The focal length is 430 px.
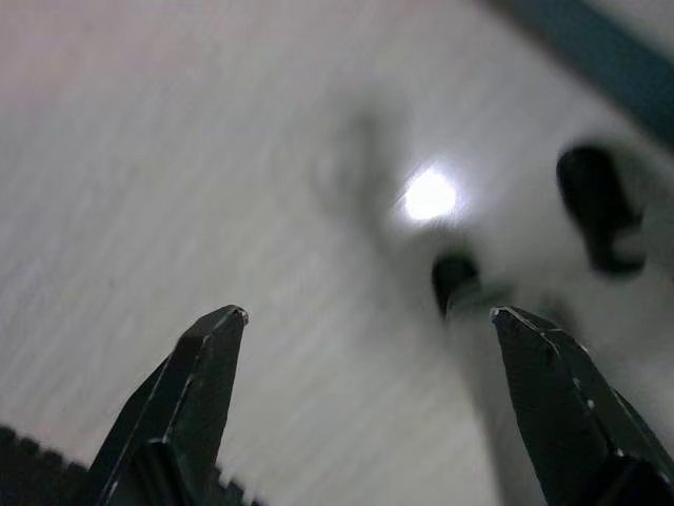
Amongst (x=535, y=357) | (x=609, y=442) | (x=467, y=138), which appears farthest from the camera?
(x=467, y=138)

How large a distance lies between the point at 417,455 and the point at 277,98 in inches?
20.90

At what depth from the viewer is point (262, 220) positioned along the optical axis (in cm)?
59.8

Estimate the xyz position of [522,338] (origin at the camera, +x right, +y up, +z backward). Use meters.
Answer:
(0.041, -0.020, -0.097)

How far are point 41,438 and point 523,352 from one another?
80.6 centimetres

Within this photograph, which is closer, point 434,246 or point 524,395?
point 524,395

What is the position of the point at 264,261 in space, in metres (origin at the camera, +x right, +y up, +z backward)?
(-0.105, -0.014, -0.606)

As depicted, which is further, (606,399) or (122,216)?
(122,216)

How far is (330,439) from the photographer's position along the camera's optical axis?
0.619 meters

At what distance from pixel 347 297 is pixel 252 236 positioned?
15.6 cm

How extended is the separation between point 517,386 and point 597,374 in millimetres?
26

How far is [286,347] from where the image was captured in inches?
24.20

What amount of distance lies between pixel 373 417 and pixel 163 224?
0.404 meters

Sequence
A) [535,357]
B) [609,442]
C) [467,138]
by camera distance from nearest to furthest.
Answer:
1. [609,442]
2. [535,357]
3. [467,138]

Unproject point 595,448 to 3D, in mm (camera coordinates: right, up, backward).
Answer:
(41, -31, -69)

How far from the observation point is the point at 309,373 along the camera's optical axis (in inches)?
24.08

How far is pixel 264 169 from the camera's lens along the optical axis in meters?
0.589

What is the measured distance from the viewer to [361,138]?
0.571 metres

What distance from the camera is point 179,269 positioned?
0.620 m

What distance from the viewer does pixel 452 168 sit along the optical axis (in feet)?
1.819

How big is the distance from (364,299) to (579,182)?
0.313 meters

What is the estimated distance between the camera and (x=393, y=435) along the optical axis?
61.1 centimetres
